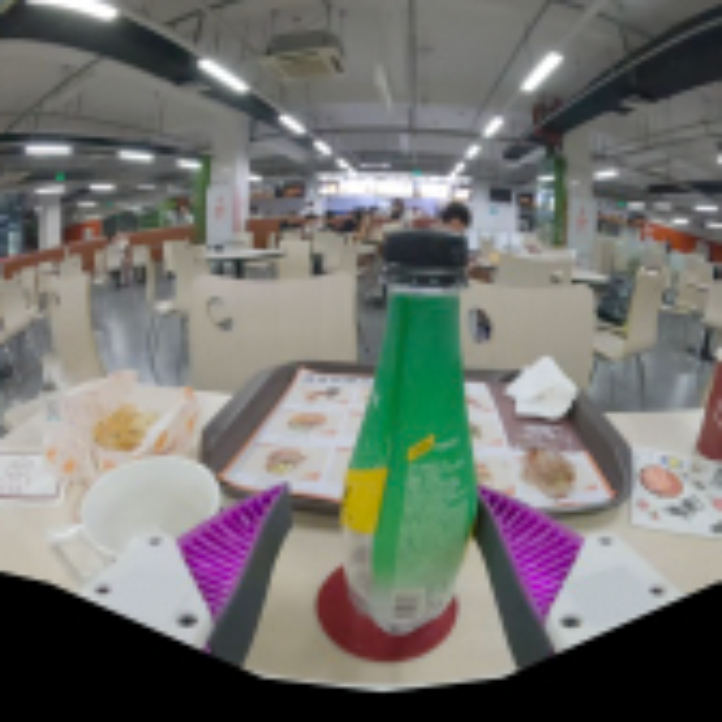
### Any tray in view?
Yes

### how far point column 517, row 470 from the worktop @ column 290, row 612
I need it in inches. Roughly is fine. (Use 'can't see it' if it's out of view.)
9 inches

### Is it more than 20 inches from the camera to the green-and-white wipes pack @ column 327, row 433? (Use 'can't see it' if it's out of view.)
can't see it

### Point to a pale bowl. (Use 'can't see it' if it's out of view.)
column 148, row 500

### Point to the red coaster, then give the depth in inches. (Use 'can't see it' if it's out of view.)
column 380, row 646, 7 inches

